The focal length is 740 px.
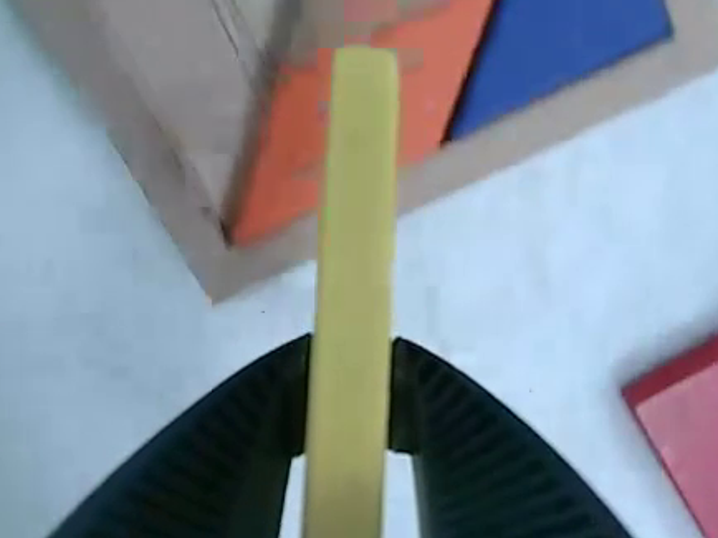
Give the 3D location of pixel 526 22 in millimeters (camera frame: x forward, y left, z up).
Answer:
(141, -32, 47)

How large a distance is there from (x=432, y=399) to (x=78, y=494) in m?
0.124

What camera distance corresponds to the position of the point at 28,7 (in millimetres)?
145

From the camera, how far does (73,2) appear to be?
14.9 centimetres

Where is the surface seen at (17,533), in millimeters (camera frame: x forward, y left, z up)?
(202, 90, -70)

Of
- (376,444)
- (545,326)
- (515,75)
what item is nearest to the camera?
(376,444)

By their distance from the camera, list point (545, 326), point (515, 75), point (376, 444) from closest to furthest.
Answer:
point (376, 444) → point (515, 75) → point (545, 326)

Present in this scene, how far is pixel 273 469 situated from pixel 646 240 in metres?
0.100

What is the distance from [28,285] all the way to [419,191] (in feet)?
0.300

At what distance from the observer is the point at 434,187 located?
158 millimetres

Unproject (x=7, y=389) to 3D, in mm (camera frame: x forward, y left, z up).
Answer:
(185, 85, -29)

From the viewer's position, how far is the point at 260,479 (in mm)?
99

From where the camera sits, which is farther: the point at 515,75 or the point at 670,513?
the point at 670,513

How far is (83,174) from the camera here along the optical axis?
163 millimetres

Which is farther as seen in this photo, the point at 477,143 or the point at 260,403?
the point at 477,143

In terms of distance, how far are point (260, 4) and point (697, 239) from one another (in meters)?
0.105

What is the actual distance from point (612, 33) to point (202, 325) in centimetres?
10.9

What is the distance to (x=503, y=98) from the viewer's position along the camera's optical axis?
14.6 centimetres

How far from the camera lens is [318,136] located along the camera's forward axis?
0.151 meters

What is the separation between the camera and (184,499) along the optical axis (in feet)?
0.302

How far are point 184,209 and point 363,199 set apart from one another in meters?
0.069

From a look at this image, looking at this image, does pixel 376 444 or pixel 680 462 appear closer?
pixel 376 444

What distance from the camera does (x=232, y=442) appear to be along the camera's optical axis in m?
0.102
